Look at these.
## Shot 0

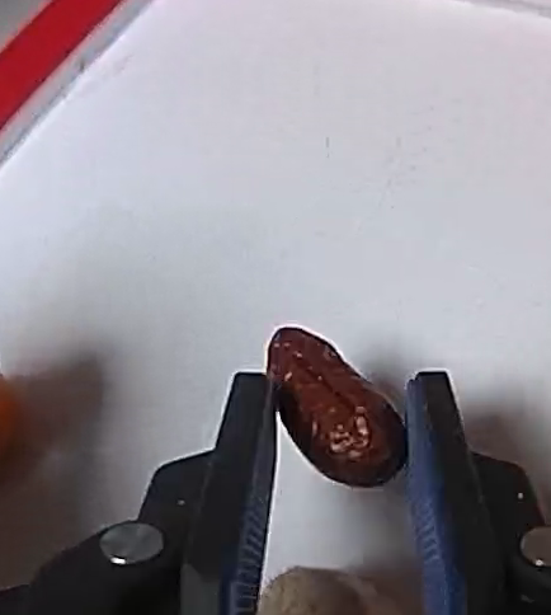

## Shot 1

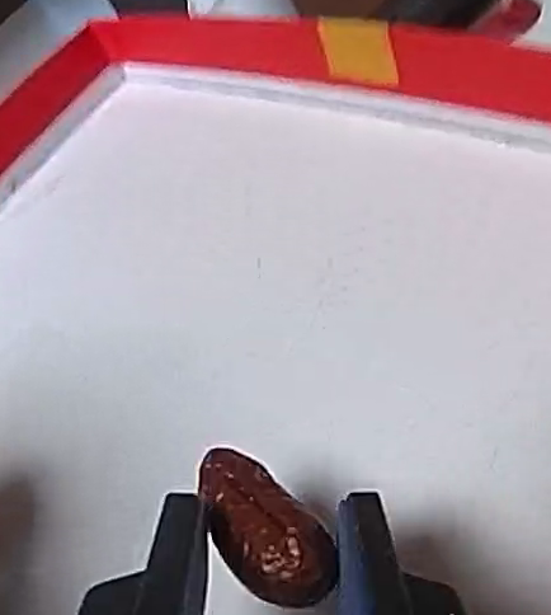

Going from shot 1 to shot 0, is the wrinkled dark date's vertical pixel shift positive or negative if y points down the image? negative
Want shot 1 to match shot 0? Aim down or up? down
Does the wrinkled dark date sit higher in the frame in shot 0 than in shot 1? yes
